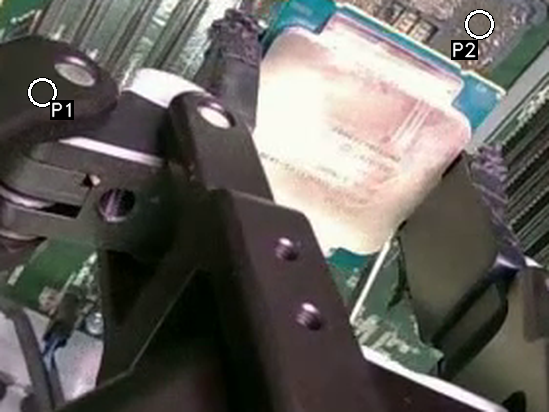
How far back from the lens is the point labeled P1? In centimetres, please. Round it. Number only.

10

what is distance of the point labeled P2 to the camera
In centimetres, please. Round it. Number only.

19

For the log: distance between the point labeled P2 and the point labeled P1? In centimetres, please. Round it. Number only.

12

